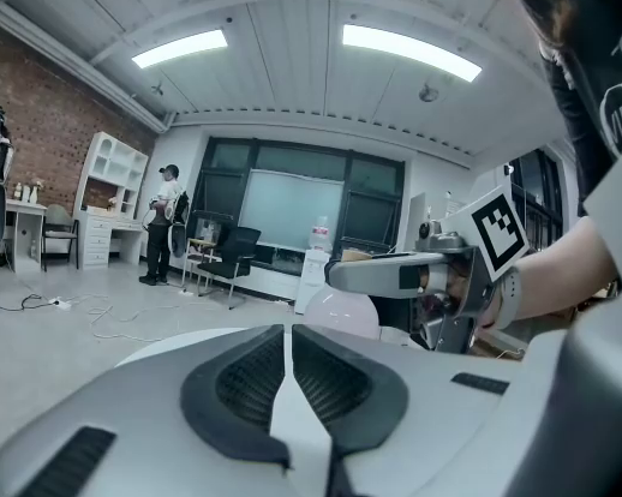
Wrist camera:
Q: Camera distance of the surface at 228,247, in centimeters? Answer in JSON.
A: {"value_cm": 220.6}
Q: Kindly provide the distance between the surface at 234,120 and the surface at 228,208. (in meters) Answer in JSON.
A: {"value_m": 1.489}
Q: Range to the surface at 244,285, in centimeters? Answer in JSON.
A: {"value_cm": 252.5}
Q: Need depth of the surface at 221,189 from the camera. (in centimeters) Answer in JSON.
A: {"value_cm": 283.2}
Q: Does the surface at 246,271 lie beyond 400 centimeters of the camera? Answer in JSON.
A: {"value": false}
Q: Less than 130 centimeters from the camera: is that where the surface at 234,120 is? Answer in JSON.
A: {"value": false}
